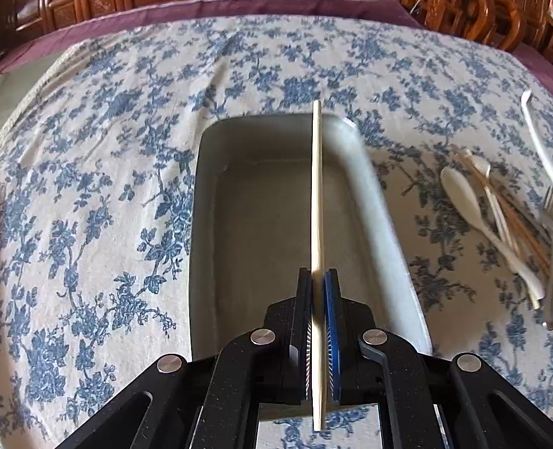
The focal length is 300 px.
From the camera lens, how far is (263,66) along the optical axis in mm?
370

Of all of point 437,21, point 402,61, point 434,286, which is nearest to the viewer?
point 434,286

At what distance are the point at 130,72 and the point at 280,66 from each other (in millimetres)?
227

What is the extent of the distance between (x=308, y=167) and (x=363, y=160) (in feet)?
0.212

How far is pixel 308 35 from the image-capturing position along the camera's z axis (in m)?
0.432

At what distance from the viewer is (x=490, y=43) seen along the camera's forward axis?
60.9 centimetres

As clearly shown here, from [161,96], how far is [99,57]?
23.4cm

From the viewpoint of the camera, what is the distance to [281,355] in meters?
0.079

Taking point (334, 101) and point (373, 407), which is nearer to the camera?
point (373, 407)

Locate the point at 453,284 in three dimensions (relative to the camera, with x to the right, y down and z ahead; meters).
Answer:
(0.138, 0.051, 0.207)

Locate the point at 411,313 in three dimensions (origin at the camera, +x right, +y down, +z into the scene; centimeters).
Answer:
(7.4, 5.1, 15.2)

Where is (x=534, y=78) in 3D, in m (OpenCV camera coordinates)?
(0.584, -0.334, 0.443)

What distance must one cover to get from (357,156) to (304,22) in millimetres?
399

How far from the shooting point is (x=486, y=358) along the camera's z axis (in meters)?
0.172

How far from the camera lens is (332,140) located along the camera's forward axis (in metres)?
0.246

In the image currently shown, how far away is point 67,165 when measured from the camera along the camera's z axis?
0.272m

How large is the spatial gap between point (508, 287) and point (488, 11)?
0.727 metres

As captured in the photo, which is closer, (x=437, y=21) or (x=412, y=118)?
(x=412, y=118)

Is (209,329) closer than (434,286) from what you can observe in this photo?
Yes

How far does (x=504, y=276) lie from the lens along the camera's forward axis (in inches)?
8.17

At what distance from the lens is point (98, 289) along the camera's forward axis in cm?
20.6

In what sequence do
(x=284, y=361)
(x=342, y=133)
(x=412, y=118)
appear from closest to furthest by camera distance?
(x=284, y=361), (x=342, y=133), (x=412, y=118)

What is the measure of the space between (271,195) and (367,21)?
48.5 cm
